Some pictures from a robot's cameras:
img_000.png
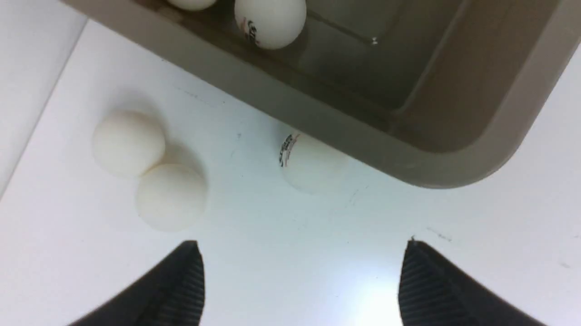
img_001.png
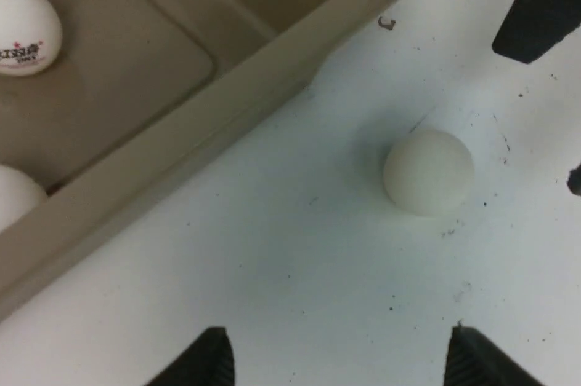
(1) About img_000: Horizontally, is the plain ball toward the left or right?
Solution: left
